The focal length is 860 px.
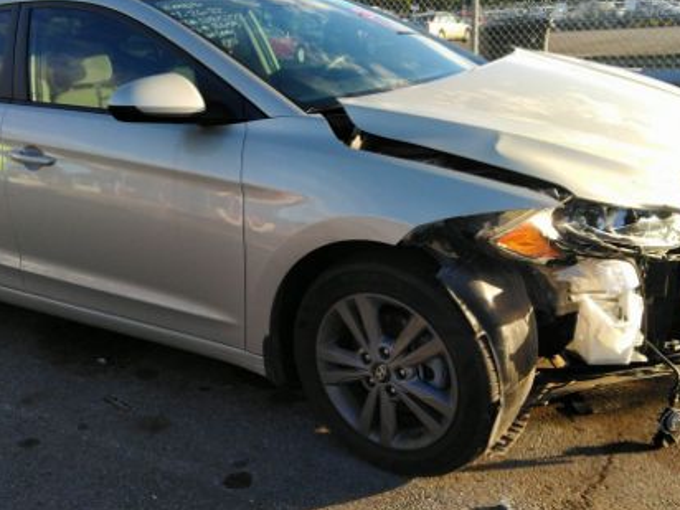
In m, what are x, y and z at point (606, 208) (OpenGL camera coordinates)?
(0.81, 0.14, -2.69)

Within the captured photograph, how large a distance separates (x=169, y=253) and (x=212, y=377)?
0.78 meters

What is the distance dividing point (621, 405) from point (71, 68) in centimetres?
262

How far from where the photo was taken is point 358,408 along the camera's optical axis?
3049 millimetres

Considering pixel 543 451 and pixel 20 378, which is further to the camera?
pixel 20 378

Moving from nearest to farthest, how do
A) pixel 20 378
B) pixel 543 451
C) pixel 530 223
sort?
pixel 530 223 < pixel 543 451 < pixel 20 378

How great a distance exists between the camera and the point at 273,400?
3.55 meters

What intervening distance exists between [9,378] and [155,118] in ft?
5.18

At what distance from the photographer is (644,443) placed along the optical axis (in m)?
3.12

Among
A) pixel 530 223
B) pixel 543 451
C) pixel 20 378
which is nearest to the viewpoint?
pixel 530 223

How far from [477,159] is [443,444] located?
3.06 ft

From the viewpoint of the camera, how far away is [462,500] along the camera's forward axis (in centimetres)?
283

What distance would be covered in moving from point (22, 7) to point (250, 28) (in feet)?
3.72

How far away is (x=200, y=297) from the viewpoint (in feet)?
10.6

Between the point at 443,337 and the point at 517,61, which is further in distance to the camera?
the point at 517,61

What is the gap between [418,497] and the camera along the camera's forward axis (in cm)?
286

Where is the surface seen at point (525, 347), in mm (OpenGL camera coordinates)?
(575, -288, -2719)

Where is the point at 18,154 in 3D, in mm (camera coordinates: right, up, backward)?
(-1379, 433, -3585)

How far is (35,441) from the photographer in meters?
3.28

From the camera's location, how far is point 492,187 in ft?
8.64

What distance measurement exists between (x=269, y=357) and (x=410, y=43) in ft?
5.66

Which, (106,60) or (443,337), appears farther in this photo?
(106,60)

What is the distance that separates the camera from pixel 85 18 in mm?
3572
